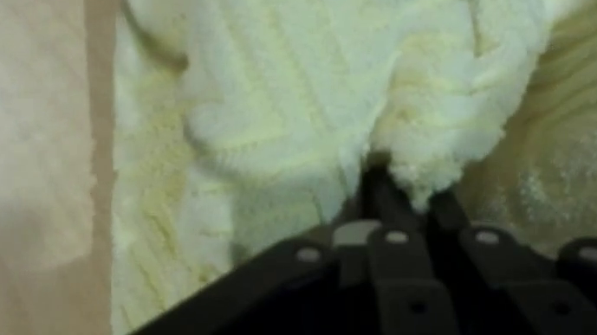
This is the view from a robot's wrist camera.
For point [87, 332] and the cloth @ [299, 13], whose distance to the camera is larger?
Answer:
Point [87, 332]
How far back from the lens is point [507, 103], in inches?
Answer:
About 7.2 inches
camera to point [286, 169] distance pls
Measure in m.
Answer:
About 0.156 meters
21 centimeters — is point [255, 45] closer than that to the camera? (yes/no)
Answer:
Yes
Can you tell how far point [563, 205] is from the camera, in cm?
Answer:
About 17.2 centimeters
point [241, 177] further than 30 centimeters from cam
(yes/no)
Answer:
No
